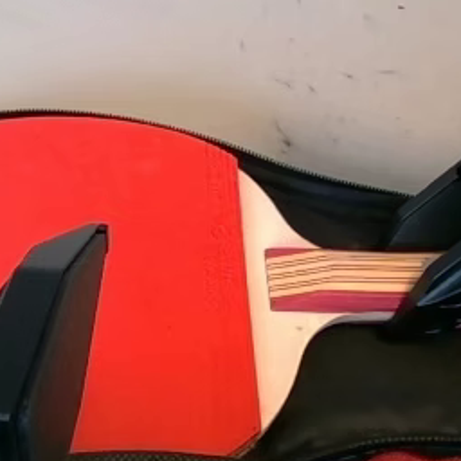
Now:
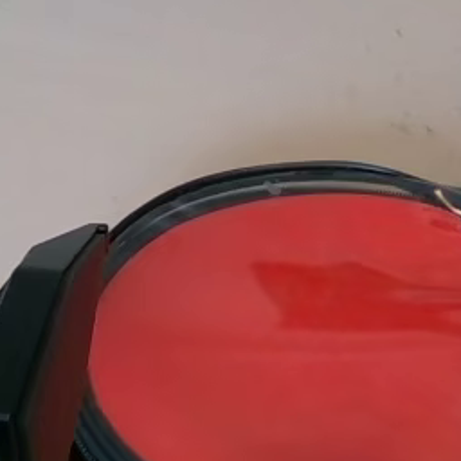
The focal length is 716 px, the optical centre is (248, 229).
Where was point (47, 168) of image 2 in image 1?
out of view
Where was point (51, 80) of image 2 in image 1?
out of view
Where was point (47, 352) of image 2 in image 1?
on the gripper
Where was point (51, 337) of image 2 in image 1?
on the gripper
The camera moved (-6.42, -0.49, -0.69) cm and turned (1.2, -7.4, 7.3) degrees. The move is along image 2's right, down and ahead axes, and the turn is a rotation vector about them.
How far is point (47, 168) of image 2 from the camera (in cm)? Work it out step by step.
Match in image 1: out of view, so can't triangulate
Depth ≈ 33.2 cm
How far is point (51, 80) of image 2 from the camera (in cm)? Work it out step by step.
Match in image 1: out of view, so can't triangulate
Depth ≈ 38.5 cm
